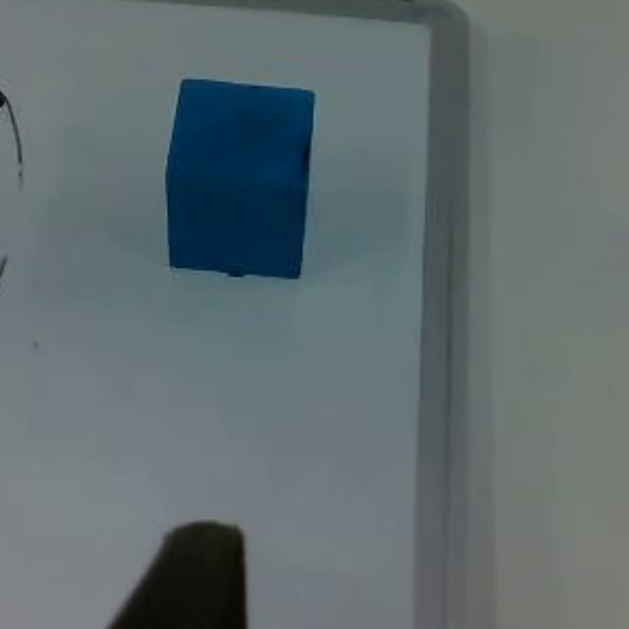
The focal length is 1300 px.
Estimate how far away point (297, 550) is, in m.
0.41
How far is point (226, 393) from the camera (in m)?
0.45
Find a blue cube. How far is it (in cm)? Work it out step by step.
Pixel: (239, 177)
Edge pixels: (229, 273), (246, 85)
Size in the image = √((246 − 229)² + (273 − 85)²) = 189 px
Physical size ≈ 6.8 cm
Distance = focal length × physical size / size in the image = 1300 × 6.8 / 189 = 46.8 cm
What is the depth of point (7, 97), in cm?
53.8
